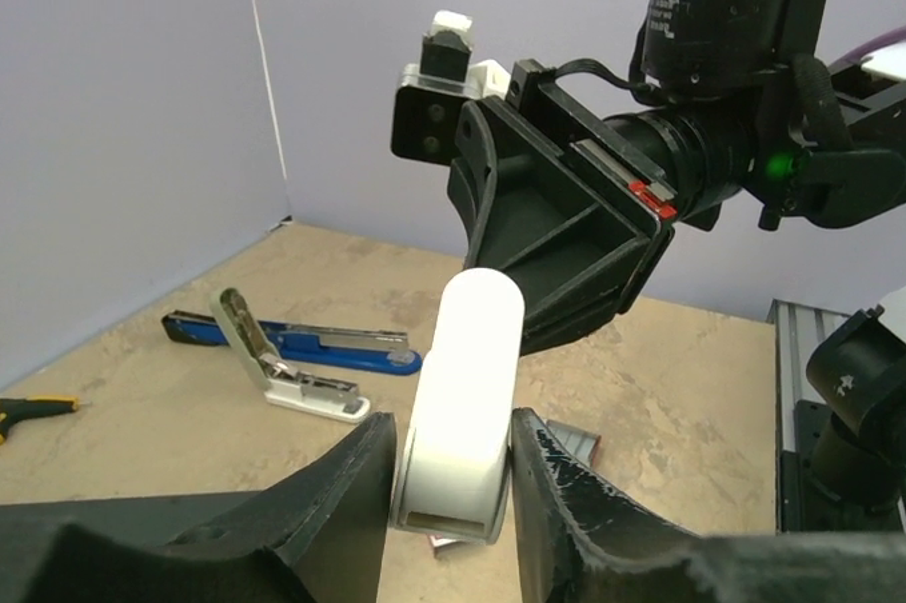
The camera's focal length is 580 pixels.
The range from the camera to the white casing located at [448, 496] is 5.0 in.
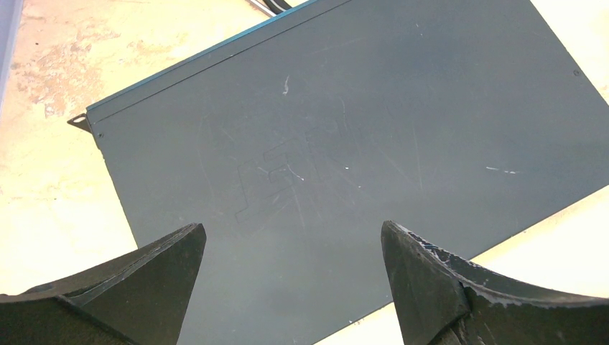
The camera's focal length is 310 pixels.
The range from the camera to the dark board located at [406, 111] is 11.3 in.
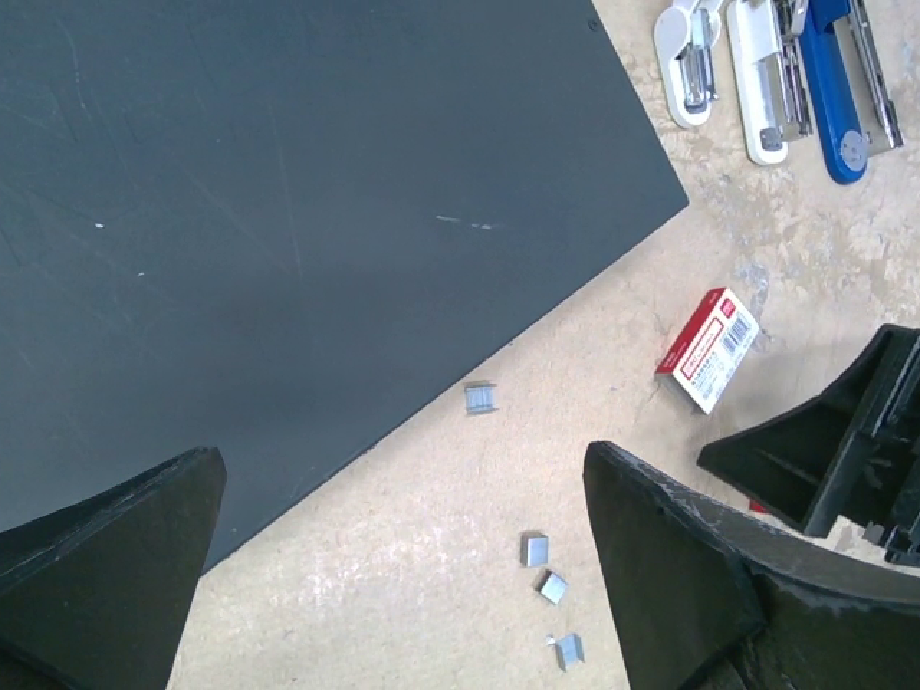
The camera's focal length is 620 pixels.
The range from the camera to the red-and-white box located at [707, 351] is 14.0 in.
